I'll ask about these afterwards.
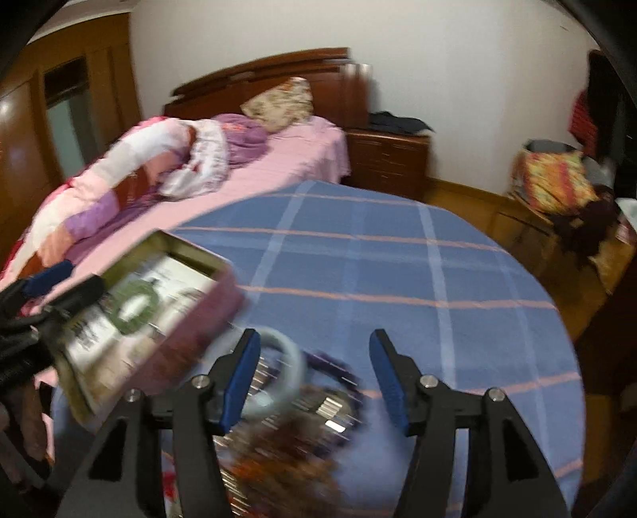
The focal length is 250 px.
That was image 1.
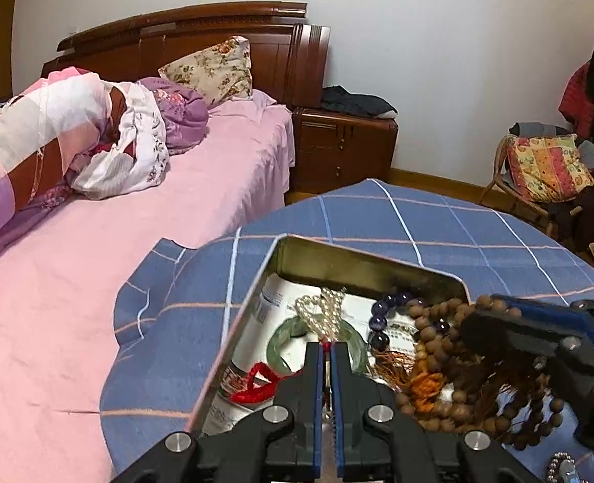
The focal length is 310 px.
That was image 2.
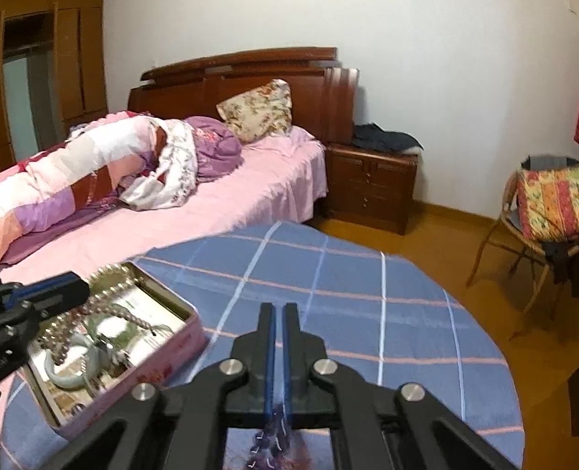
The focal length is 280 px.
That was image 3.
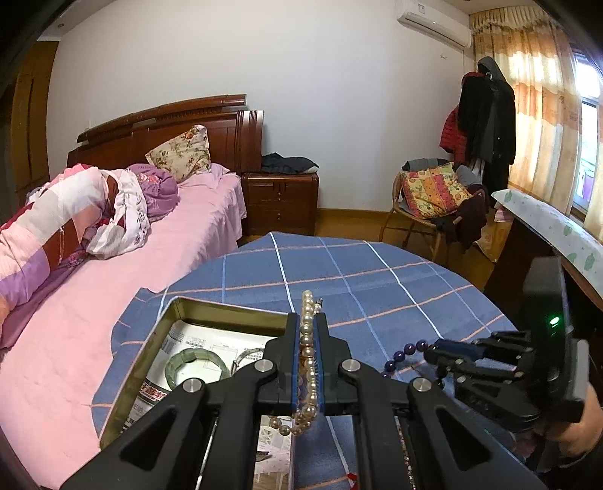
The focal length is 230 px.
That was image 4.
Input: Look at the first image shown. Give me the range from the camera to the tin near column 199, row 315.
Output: The range from the camera to the tin near column 199, row 315 is 18.2 centimeters.
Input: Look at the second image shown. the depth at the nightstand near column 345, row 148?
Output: The distance between the lens and the nightstand near column 345, row 148 is 157.6 centimeters.
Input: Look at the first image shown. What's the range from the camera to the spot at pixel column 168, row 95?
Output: The z-distance from the camera to the spot at pixel column 168, row 95 is 181.6 centimeters.
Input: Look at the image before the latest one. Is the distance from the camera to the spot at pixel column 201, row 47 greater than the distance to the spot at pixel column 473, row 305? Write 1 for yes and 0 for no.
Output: 1
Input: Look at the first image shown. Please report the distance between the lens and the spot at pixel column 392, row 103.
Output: The range from the camera to the spot at pixel column 392, row 103 is 140.4 centimeters.
